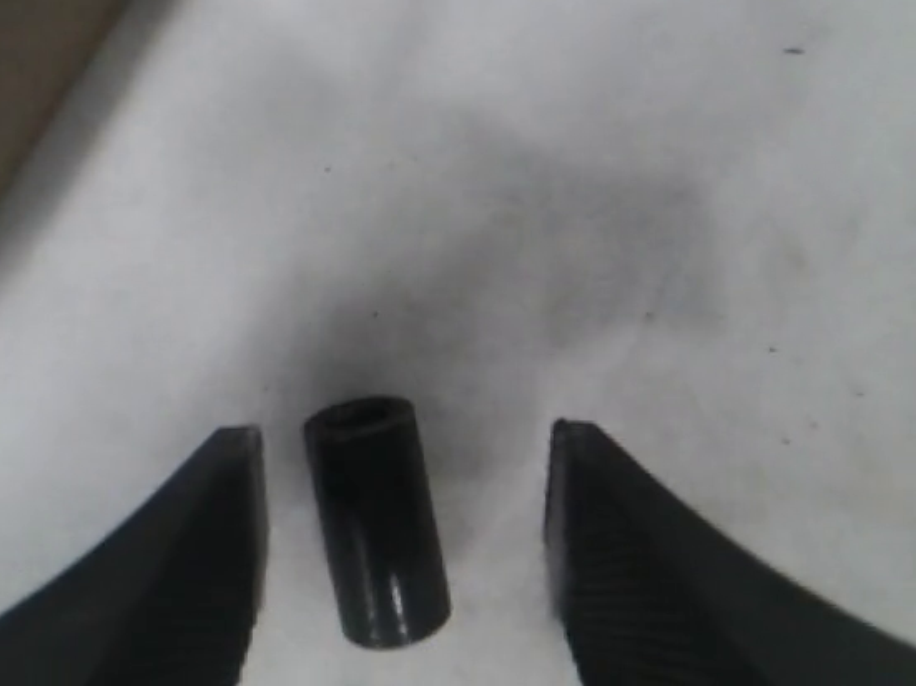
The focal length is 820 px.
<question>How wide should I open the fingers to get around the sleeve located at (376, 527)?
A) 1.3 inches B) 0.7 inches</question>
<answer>B</answer>
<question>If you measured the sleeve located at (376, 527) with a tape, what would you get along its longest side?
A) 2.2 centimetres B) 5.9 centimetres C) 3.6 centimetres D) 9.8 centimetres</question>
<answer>C</answer>
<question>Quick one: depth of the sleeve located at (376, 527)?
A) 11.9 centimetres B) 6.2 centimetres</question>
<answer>A</answer>
